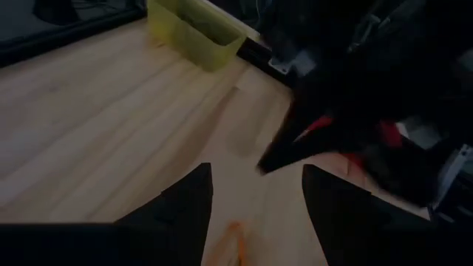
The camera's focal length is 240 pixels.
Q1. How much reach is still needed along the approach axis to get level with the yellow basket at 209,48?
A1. ~37.7 centimetres.

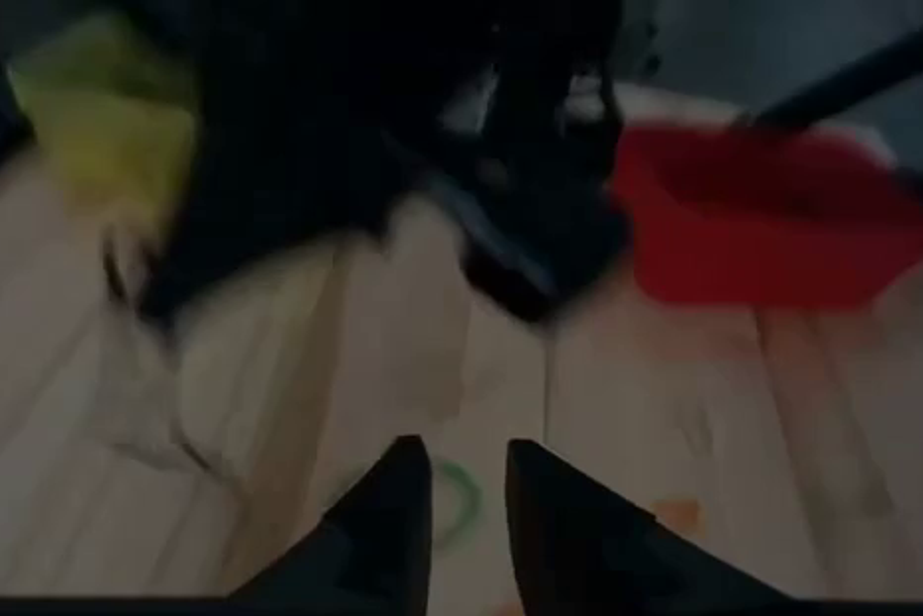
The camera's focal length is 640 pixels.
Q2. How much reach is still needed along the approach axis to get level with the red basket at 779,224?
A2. ~28.8 centimetres.

